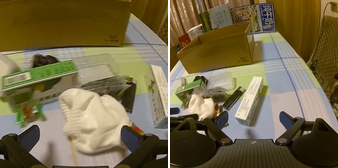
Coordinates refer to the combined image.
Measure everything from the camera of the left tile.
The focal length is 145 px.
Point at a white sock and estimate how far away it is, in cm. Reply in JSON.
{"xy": [94, 122], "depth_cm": 17.0}
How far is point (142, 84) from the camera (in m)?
0.288
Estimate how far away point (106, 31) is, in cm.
32.0
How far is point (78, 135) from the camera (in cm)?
17.4
